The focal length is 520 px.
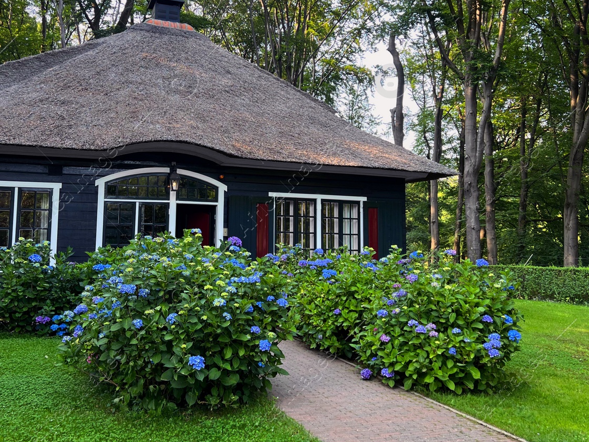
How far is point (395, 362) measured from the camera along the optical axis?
567 centimetres

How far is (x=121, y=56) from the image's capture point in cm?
1268

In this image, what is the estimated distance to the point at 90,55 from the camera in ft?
42.0

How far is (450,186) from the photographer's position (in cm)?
2847

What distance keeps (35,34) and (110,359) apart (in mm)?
22279

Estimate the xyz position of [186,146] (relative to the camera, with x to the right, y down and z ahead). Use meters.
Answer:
(-1.94, -1.35, 9.27)

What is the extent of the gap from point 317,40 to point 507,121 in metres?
9.11

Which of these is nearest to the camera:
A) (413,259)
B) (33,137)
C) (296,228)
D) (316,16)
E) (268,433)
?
(268,433)

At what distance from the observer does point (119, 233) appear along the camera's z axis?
387 inches

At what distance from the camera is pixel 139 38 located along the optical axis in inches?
550

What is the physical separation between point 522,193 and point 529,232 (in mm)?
3215

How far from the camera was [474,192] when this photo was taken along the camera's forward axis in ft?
47.0

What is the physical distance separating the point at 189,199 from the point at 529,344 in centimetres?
648

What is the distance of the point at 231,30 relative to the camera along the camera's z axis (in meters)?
23.2

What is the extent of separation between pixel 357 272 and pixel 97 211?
5390 mm

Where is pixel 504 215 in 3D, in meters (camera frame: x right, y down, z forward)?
(9.89, -0.27, 24.70)

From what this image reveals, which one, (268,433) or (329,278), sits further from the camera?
(329,278)

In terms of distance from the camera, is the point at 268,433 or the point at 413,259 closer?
the point at 268,433

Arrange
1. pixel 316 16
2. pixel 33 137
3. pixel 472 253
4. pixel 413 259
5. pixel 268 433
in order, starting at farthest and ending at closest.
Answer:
1. pixel 316 16
2. pixel 472 253
3. pixel 33 137
4. pixel 413 259
5. pixel 268 433

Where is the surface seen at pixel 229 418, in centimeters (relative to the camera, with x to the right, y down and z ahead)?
(-54, 161, 439)

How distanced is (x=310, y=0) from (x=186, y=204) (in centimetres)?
1336

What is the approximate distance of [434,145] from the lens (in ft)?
78.2
